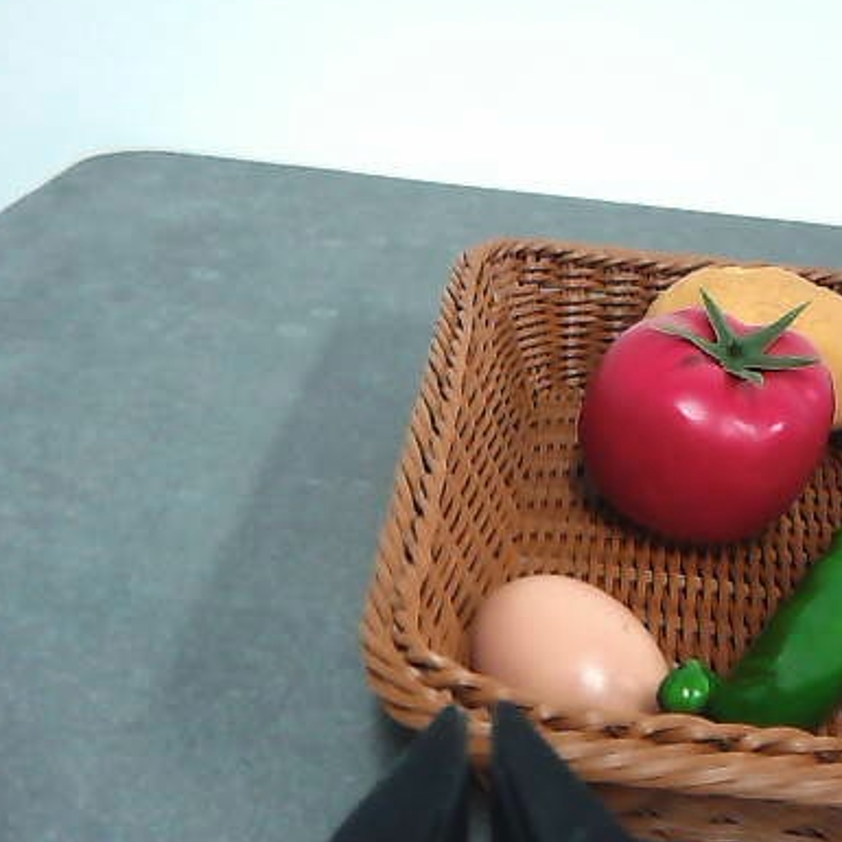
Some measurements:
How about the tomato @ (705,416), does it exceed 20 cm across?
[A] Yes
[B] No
[B] No

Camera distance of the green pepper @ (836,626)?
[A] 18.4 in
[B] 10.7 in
[B] 10.7 in

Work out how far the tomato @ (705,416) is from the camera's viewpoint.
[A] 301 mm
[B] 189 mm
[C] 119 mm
[A] 301 mm

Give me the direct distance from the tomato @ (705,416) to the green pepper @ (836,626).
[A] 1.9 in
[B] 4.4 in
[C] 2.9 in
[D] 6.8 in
[C] 2.9 in

